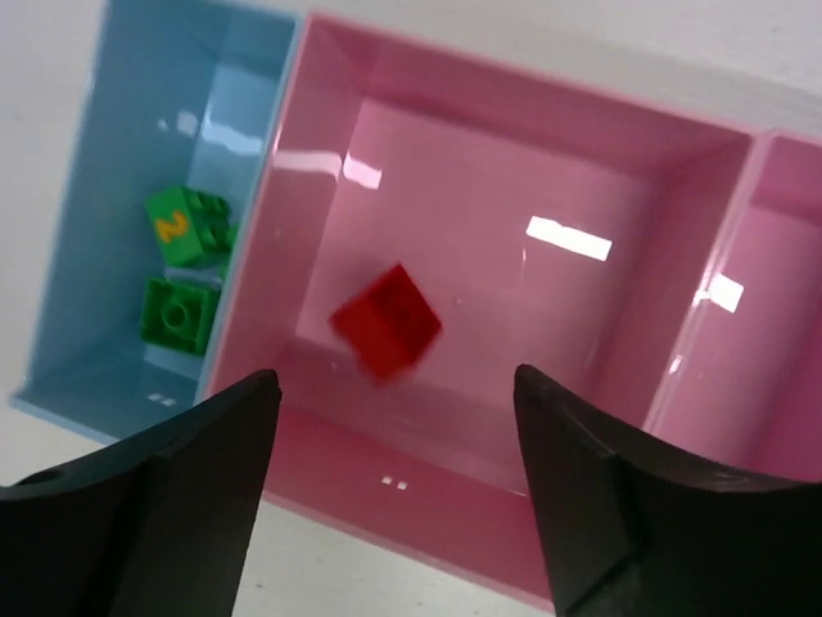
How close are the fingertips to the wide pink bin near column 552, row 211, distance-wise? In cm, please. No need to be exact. 12 cm
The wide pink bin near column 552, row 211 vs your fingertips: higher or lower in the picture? higher
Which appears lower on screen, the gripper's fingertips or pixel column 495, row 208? the gripper's fingertips
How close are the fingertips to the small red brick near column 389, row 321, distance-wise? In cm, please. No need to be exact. 7 cm
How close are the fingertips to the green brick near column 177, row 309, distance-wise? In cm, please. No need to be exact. 14 cm
